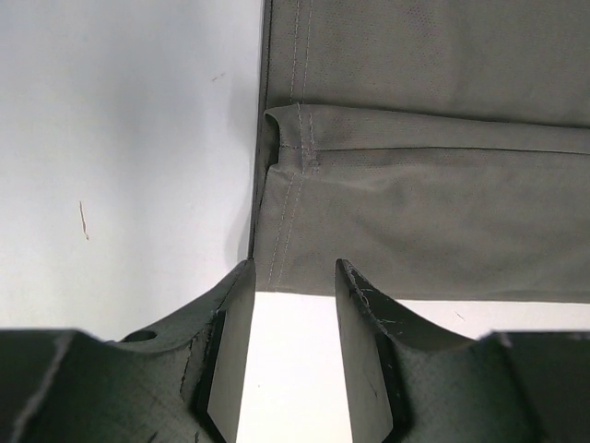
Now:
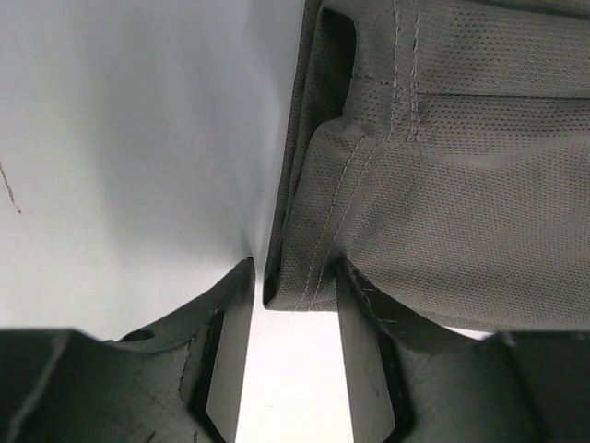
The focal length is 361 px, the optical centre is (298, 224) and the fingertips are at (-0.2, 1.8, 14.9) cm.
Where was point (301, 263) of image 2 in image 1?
[268, 252]
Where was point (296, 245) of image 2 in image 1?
[264, 241]
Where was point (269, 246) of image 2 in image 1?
[248, 244]
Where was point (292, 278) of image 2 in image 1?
[265, 263]
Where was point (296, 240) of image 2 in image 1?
[264, 238]
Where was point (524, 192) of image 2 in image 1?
[393, 201]
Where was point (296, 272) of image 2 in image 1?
[264, 259]
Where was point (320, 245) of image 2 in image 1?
[279, 239]
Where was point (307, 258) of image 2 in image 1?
[271, 249]
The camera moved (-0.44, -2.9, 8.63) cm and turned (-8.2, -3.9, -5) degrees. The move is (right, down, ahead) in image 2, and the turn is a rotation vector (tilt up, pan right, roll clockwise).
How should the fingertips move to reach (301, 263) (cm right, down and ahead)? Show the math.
Same point in image 1: (268, 252)
Lens distortion: small
Corrected for the turn = (268, 252) rotated by (8.2, 3.9, 5) degrees = (293, 199)
Disparity in y = 199 - 263 = -64 px
Pixels from centre = 199 - 224 = -25 px
Depth = (focal length · move down - pixels from centre · move ahead) / disparity = (361 · (-2.9) - (-25) · 8.63) / (-64) = (-1046.9 - (-215.75)) / (-64) = -831.15 / (-64) = 13.0 cm
Right of the camera = (x - centre x) · depth / focal length = (301 - 298) · 13.0 / 361 = 0.1 cm
Down from the camera = (y - centre y) · depth / focal length = (263 - 224) · 13.0 / 361 = 1.4 cm
From the fingertips = (right, down, depth) - fingertips = (0.1, 1.4, 13.0) - (-0.2, 1.8, 14.9) = (0.3, -0.4, -1.9) cm
Is that point where the fingertips would close? maybe
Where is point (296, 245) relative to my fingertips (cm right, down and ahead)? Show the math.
Same point in image 1: (264, 241)
Lens distortion: small
Corrected for the turn = (264, 241) rotated by (8.2, 3.9, 5) degrees = (290, 187)
Disparity in y = 187 - 245 = -58 px
Pixels from centre = 187 - 224 = -37 px
Depth = (focal length · move down - pixels from centre · move ahead) / disparity = (361 · (-2.9) - (-37) · 8.63) / (-58) = (-1046.9 - (-319.31)) / (-58) = -727.59 / (-58) = 12.5 cm
Right of the camera = (x - centre x) · depth / focal length = (296 - 298) · 12.5 / 361 = -0.1 cm
Down from the camera = (y - centre y) · depth / focal length = (245 - 224) · 12.5 / 361 = 0.7 cm
From the fingertips = (right, down, depth) - fingertips = (-0.1, 0.7, 12.5) - (-0.2, 1.8, 14.9) = (0.1, -1.1, -2.4) cm
Is that point where the fingertips would close? no
